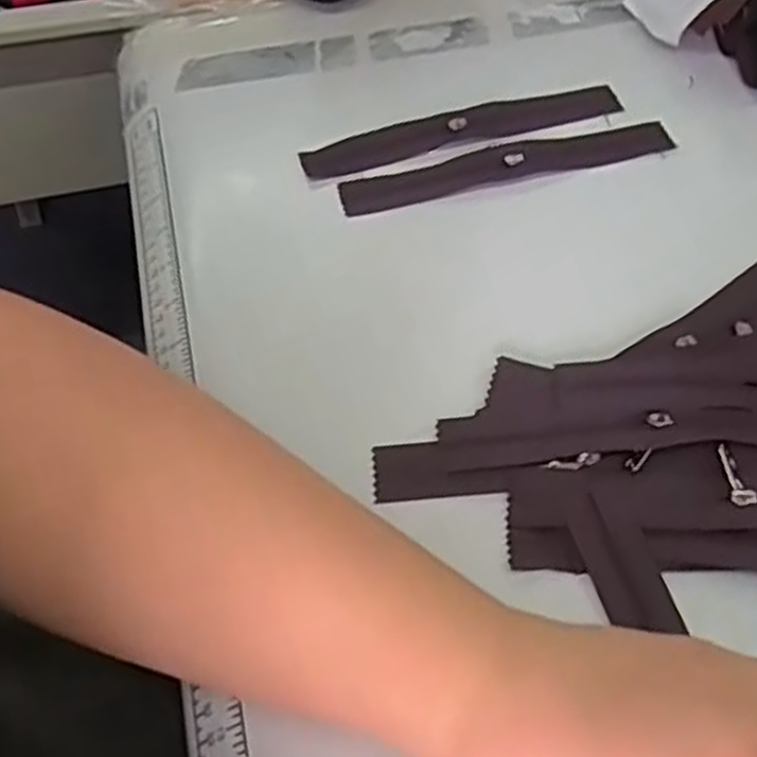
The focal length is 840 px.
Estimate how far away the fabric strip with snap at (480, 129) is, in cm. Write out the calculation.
Edge pixels: (301, 166), (615, 93)
Actual span ≈ 18.3 cm
Span in the image = √((615 - 301)² + (166 - 93)²) = 322 px
Depth = focal length × actual span / span in the image = 840 × 18.3 / 322 = 47.7 cm
